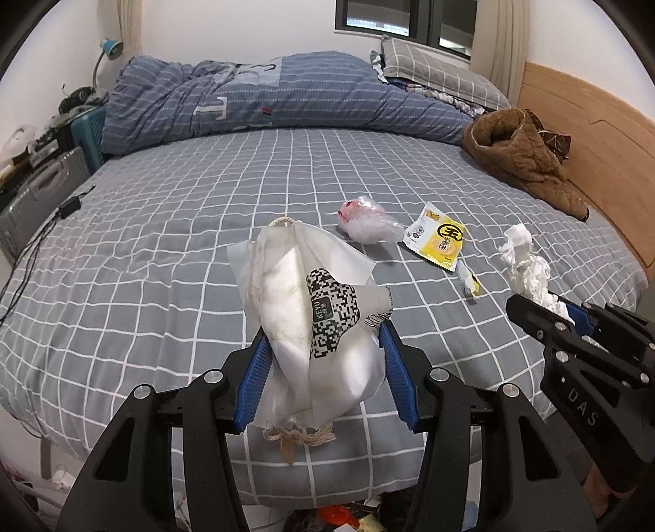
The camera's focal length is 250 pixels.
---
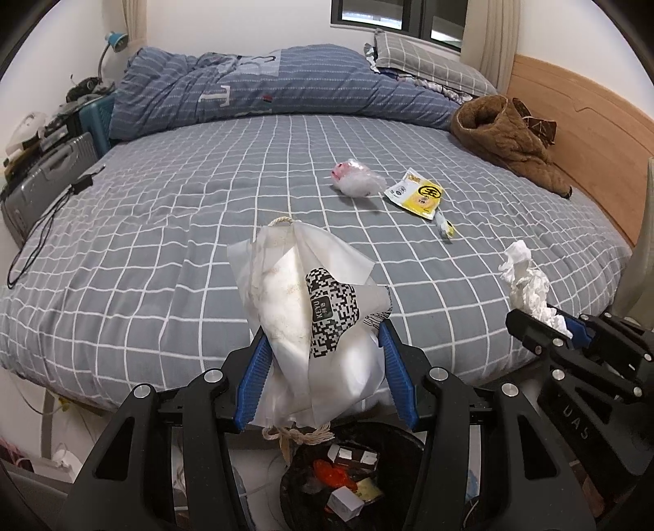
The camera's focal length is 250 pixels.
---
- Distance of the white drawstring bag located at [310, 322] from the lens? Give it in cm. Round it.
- about 9 cm
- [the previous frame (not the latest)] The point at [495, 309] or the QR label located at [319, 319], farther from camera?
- the point at [495, 309]
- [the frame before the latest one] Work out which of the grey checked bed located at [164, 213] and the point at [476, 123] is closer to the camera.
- the grey checked bed located at [164, 213]
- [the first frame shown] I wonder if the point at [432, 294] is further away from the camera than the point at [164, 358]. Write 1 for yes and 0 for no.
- 1
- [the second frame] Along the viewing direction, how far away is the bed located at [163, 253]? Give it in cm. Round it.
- about 27 cm
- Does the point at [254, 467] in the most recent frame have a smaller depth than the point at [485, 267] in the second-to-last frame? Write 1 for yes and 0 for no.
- 0
